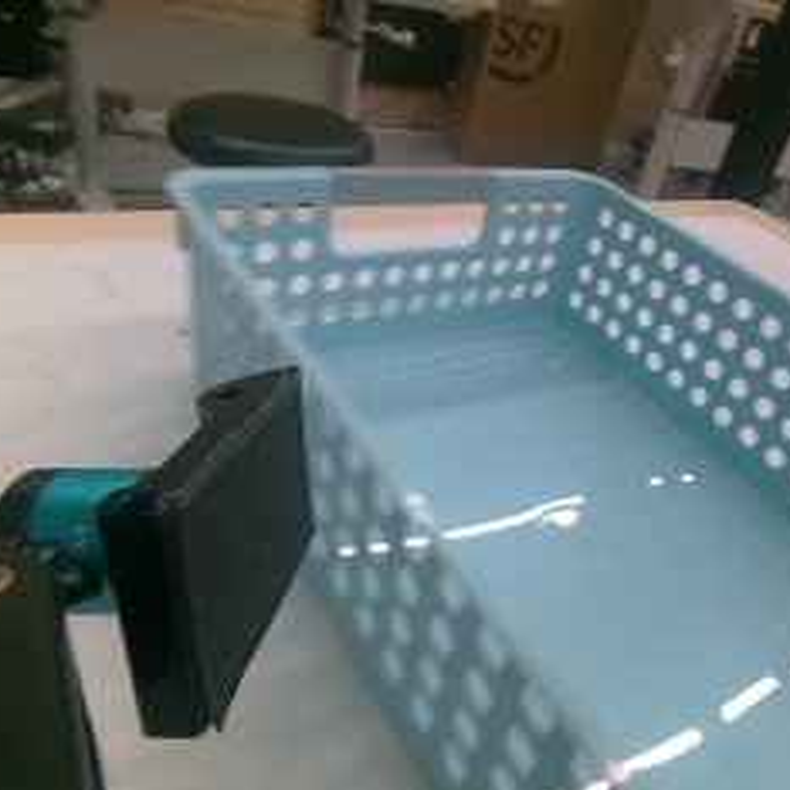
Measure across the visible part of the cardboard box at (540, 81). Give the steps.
Actual size ~ 56.5 cm
Endpoints: (457, 78), (620, 85)
Size in pixels = sqrt((620 - 457)**2 + (85 - 78)**2) = 163 px
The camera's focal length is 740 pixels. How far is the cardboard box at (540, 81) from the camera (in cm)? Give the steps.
Distance from the camera = focal length * actual size / size in pixels = 740 * 56.5 / 163 = 256.5 cm
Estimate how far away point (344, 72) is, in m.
1.767
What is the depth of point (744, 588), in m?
0.275
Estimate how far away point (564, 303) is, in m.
0.393
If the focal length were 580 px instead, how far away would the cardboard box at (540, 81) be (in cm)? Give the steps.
Distance from the camera = focal length * actual size / size in pixels = 580 * 56.5 / 163 = 201.0 cm
